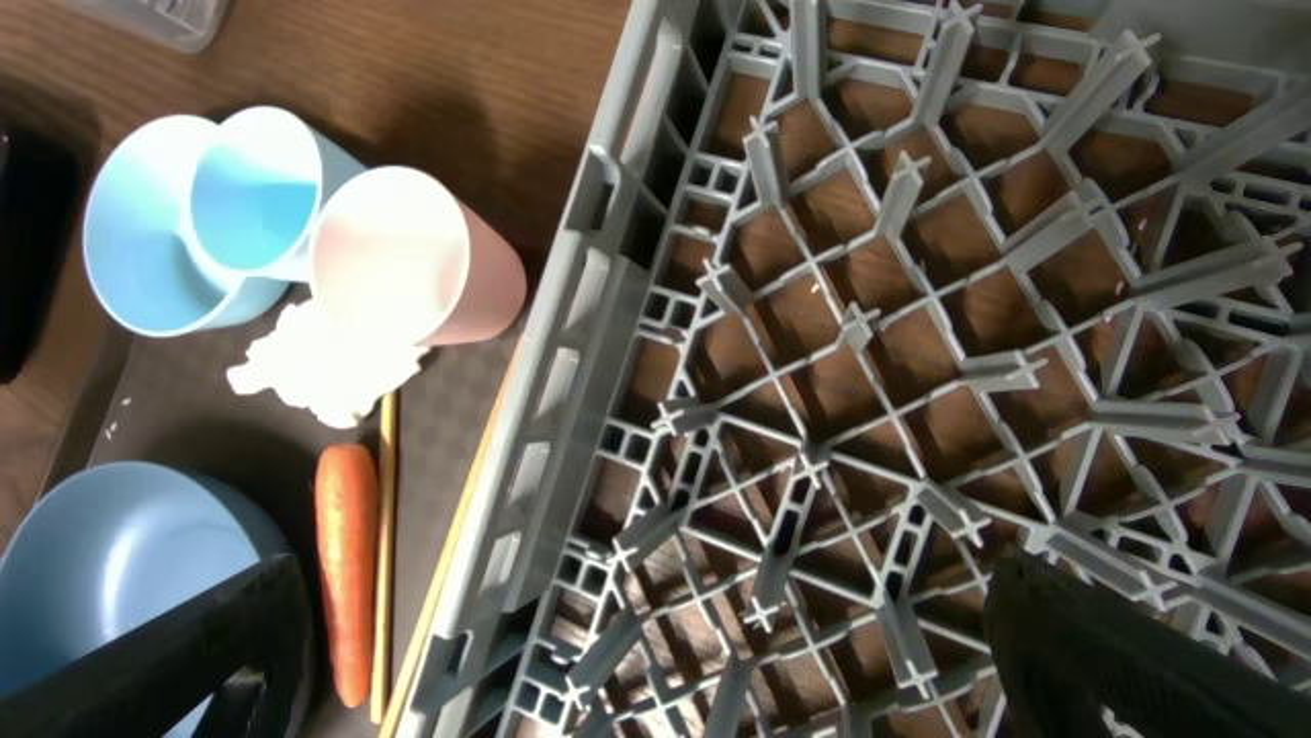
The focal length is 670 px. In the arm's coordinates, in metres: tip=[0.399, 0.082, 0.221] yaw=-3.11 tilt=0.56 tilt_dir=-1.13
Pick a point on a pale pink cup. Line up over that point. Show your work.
Pale pink cup: at (416, 273)
Going straight down, the gripper lands at: (764, 479)
Error right in the picture ≈ -0.161 m
Error up in the picture ≈ 0.095 m
Picture right, in the arm's axes = (cos(yaw), sin(yaw)) = (cos(-3.11), sin(-3.11)) = (-1.000, -0.032)
Picture up, in the arm's axes = (-sin(yaw), cos(yaw)) = (0.032, -1.000)
Move = error right × picture right + error up × picture up = -0.161 × (-1.000, -0.032) + 0.095 × (0.032, -1.000) = (0.164, -0.090) m
Goal = tip + move = (0.399, 0.082) + (0.164, -0.090) = (0.563, -0.008) m
Length of the move = √(0.164² + (-0.090)²) = 0.187 m
Lined up to begin with (within 0.02 m)? 0.187 ≥ 0.02, so no
